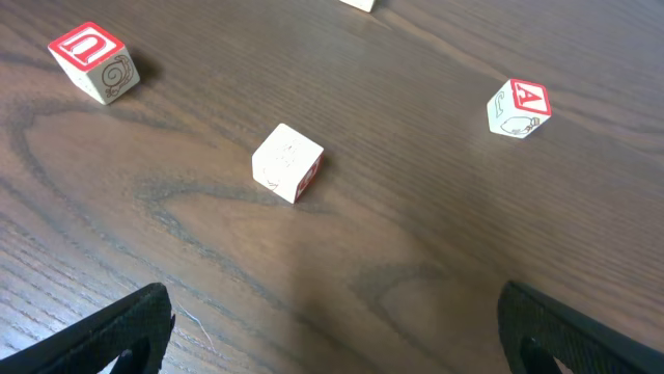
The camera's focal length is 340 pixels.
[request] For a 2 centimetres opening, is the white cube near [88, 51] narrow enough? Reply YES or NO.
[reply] NO
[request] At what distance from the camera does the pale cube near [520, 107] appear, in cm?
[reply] 24 centimetres
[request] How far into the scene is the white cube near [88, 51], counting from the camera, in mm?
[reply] 195 millimetres
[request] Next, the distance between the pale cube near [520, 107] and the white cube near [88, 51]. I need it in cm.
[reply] 28 centimetres
